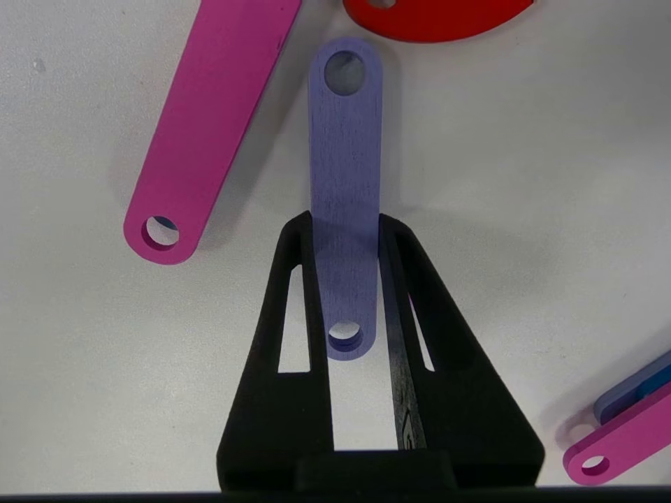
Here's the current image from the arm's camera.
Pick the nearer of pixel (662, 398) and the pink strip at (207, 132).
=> The pink strip at (207, 132)
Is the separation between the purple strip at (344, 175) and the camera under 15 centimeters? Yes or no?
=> Yes
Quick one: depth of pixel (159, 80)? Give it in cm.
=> 11.2 centimeters
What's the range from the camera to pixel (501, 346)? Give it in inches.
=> 5.9 inches
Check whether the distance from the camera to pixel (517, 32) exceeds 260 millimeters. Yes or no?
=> No
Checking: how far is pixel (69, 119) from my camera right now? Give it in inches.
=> 4.5 inches
